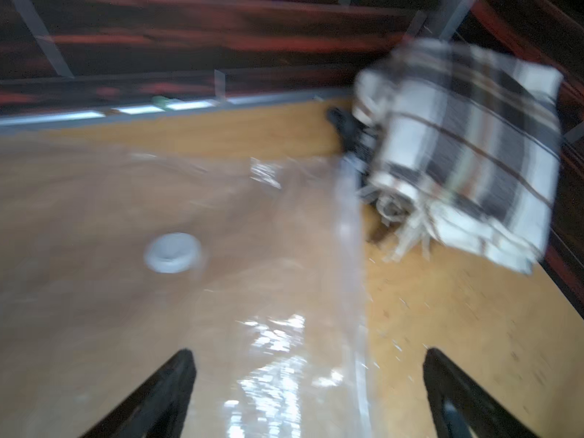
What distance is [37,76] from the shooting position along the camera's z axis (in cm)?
34.2

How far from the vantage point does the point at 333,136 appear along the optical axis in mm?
512

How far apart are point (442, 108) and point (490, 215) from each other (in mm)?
152

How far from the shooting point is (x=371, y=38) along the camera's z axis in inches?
21.97

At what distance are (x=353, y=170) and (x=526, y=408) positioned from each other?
16.98 inches

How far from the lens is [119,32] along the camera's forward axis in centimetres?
34.4

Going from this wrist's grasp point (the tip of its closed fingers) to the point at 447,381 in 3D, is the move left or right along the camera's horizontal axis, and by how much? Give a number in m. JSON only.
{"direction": "right", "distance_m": 0.046}

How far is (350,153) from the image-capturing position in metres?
0.445

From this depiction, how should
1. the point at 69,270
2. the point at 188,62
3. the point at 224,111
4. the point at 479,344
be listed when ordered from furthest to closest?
1. the point at 224,111
2. the point at 188,62
3. the point at 479,344
4. the point at 69,270

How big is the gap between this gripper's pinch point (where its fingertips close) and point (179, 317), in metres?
0.247

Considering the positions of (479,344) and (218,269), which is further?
(479,344)

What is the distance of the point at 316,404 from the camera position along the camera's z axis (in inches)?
11.34

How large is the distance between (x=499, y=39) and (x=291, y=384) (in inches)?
26.66

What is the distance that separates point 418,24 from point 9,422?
2.956 feet

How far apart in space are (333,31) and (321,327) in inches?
20.74

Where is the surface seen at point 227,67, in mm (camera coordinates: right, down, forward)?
(-119, -263, 457)

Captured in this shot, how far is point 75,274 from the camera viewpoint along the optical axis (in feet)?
0.949

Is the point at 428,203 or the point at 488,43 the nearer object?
the point at 428,203

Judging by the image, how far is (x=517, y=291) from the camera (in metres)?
0.442

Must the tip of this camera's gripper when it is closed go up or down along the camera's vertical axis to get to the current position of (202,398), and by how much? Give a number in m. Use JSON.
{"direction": "down", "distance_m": 0.129}

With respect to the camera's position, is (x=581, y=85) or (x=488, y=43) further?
(x=488, y=43)

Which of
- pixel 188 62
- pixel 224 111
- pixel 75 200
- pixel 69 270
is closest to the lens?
pixel 69 270

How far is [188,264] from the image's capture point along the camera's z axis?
32.1 centimetres

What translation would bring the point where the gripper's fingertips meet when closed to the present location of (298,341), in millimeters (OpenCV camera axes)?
(6, 97, 219)

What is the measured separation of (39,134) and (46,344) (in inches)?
11.38

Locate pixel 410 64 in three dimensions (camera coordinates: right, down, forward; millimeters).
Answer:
(183, -225, 373)

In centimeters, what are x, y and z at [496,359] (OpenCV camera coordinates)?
(31.7, 20.4, 37.1)
